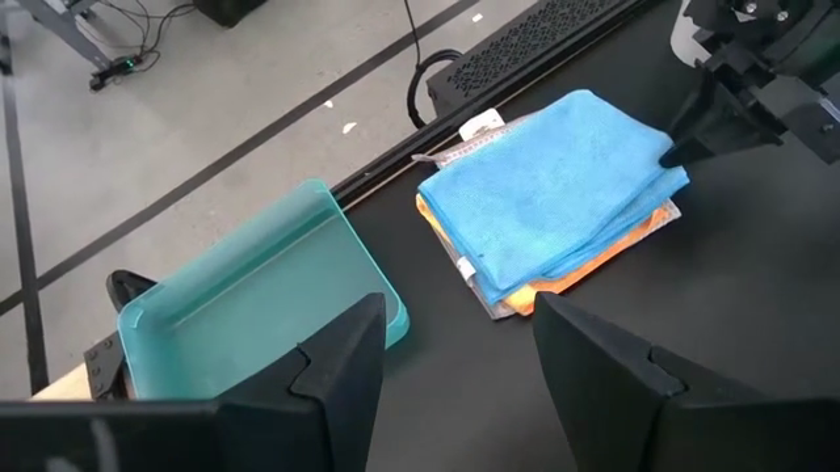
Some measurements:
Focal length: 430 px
(1) Viewing the camera frame correctly, on which side of the gripper is the small white tag at (488, 119), left or right?
Solution: right
(2) Suppose a hand presses on the camera-view right side of the small white tag at (488, 119) and shoves it sideways; will the small white tag at (488, 119) go toward the gripper or away from the gripper?
Solution: toward the gripper
